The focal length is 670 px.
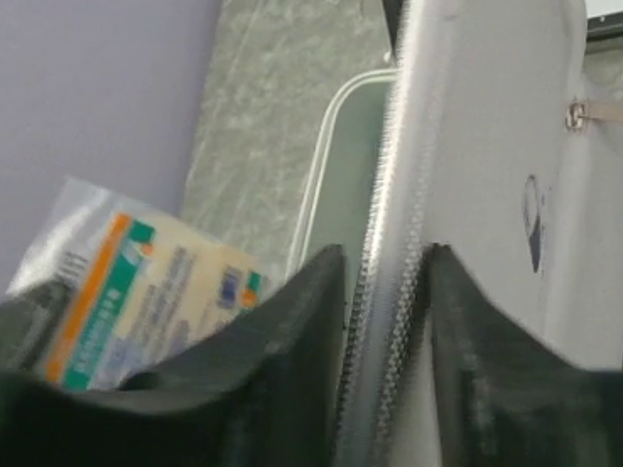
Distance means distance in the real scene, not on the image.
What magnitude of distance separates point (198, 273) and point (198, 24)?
62.4 cm

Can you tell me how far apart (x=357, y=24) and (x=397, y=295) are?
0.555 m

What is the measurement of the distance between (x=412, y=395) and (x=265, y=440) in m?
0.061

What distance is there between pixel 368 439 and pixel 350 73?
0.543m

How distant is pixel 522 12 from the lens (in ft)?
0.621

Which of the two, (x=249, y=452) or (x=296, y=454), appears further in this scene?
(x=296, y=454)

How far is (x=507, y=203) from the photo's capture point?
0.188 metres

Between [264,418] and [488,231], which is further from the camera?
[488,231]

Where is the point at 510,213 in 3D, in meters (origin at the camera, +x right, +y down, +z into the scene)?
(0.059, -0.006, 0.192)

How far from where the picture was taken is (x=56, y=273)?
320mm

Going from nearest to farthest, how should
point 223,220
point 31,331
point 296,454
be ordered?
point 296,454, point 31,331, point 223,220

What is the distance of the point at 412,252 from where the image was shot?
130mm

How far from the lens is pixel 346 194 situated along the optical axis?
19.97 inches

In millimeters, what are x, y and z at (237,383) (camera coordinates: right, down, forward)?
(-8, 16, 74)

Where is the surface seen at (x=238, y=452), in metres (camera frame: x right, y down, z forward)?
(-0.007, 0.021, 0.067)

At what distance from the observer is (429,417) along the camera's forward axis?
141mm

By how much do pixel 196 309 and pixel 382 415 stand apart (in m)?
0.239

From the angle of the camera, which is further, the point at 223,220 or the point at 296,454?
the point at 223,220

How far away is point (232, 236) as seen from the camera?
730 mm

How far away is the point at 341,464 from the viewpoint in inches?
4.79

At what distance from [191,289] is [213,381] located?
0.911 ft

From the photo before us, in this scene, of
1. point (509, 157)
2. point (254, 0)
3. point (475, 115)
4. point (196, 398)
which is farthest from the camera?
point (254, 0)

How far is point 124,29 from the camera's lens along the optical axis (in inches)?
32.68
